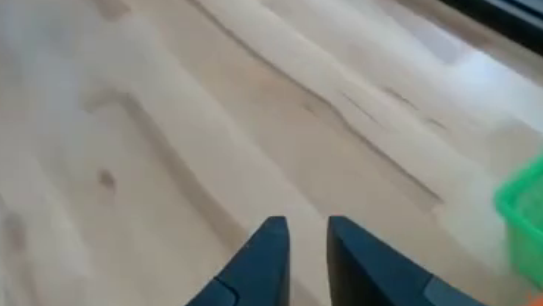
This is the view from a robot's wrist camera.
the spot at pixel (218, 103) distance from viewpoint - 34.3 cm
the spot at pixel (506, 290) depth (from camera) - 22.9 cm
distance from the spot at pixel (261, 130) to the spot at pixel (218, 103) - 4.3 cm
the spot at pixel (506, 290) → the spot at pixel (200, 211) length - 17.1 cm
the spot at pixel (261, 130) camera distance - 32.1 cm
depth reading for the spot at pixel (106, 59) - 39.9 cm
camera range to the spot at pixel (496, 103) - 29.9 cm
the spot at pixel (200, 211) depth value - 29.0 cm
